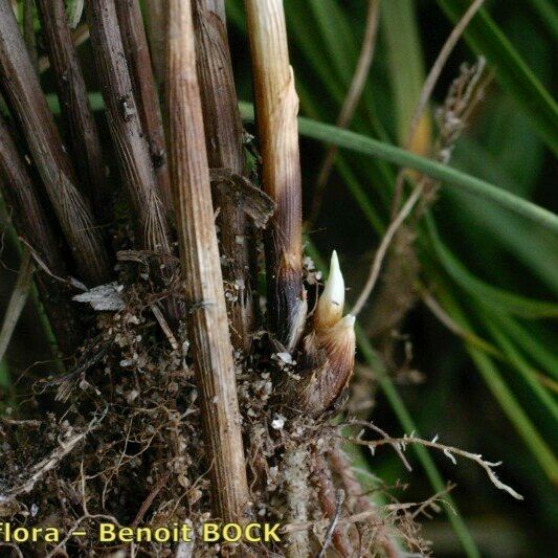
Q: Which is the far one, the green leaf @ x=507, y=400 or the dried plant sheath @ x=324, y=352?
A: The green leaf is the more distant one.
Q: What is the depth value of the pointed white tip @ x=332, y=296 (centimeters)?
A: It's about 9.1 centimeters away.
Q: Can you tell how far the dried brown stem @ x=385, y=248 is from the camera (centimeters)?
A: Roughly 12.3 centimeters.
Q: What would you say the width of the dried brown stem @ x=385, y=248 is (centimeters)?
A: Around 0.1 centimeters, I'd say.
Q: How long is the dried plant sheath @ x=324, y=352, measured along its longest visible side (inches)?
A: Looks like 0.5 inches.
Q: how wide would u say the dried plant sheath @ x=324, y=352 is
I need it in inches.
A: It measures about 0.2 inches.
